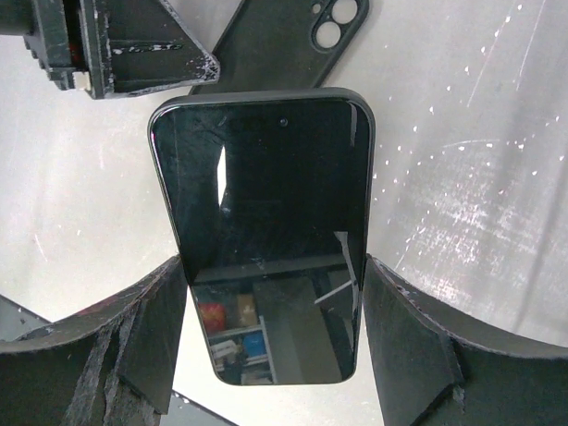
[INFO] depth to the point at column 288, row 377 (centimetres): 17.5
[INFO] the point at column 538, row 252 camera range (centimetres): 22.2
[INFO] larger camera distance the point at column 378, row 416 or the point at column 166, row 36: point at column 378, row 416
[INFO] est. distance the point at column 288, row 377 to the point at column 166, row 36 (centimetres): 19.6
[INFO] distance from camera to the point at column 507, row 319 (centimetres): 23.3
[INFO] viewer distance to the point at column 555, row 264 (centimetres): 22.0
[INFO] depth reading for the point at column 71, row 82 (centimetres): 17.5
